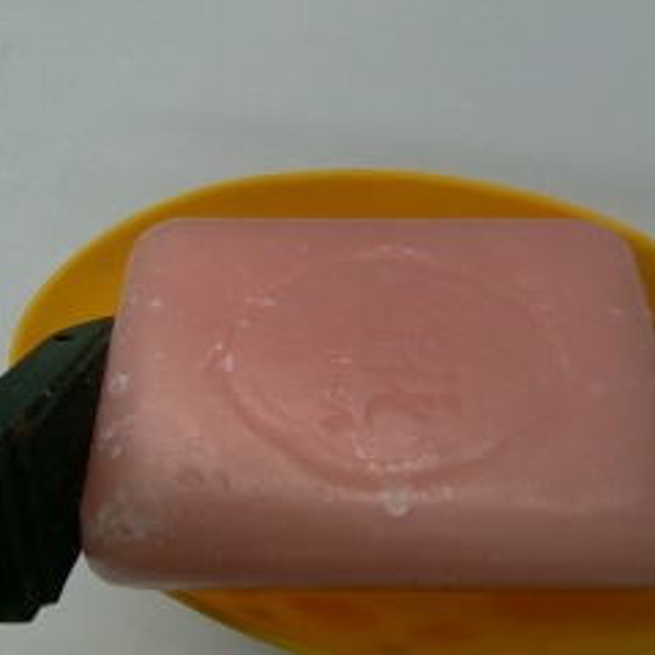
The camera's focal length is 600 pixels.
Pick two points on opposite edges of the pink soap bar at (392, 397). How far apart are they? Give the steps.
Real size ≈ 4.7 cm
Endpoints: (392, 218), (394, 584)
Size in the image = √((394 − 392)² + (584 − 218)²) = 366 px
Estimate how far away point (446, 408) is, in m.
0.071
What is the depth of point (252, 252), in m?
0.082
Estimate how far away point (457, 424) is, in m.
0.070
